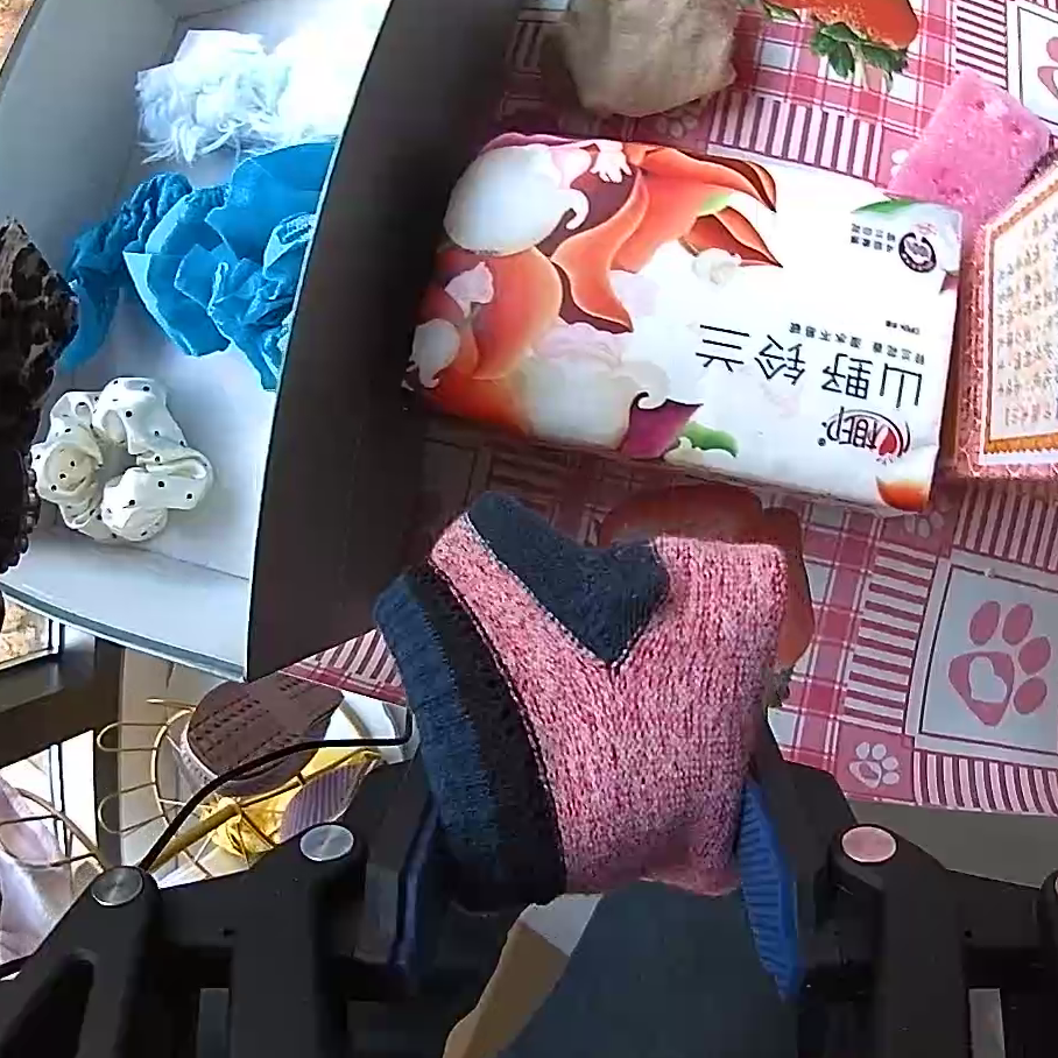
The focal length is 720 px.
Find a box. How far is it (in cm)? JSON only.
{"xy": [128, 7], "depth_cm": 22.7}
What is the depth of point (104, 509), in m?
0.232
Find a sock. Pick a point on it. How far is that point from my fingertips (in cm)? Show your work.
Where the fingertips would meet: pixel (605, 720), depth ≈ 12.9 cm
Sock: pixel (582, 691), depth ≈ 9.0 cm
Ahead = object depth − fingertip depth = 9.0 − 12.9 = -3.9 cm
Right of the fingertips ≈ -0.3 cm
Down from the fingertips ≈ -1.5 cm
Straight-line distance = √(ahead² + right² + down²) = √((-3.9)² + (-0.3)² + (-1.5)²) = 4.2 cm
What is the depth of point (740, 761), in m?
0.091
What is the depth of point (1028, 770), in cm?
21.6
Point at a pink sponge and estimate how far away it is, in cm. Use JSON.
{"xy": [977, 149], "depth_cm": 20.8}
